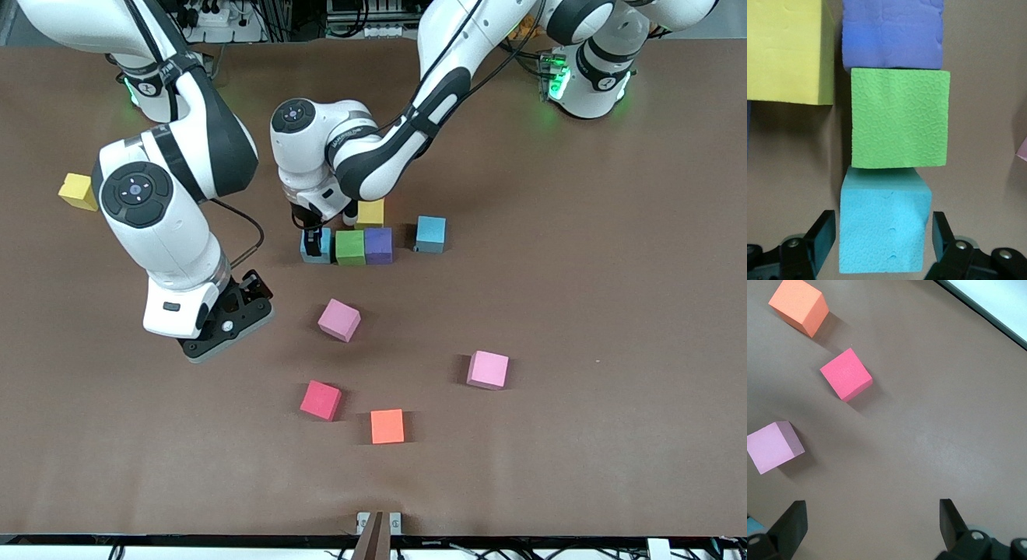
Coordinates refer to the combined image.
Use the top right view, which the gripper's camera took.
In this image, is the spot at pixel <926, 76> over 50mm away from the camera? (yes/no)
yes
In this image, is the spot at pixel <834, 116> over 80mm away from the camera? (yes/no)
yes
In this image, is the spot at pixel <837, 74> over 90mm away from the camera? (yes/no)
yes
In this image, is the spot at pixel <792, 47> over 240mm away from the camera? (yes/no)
no
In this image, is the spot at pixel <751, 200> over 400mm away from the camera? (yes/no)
no
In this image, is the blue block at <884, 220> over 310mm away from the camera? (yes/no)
no
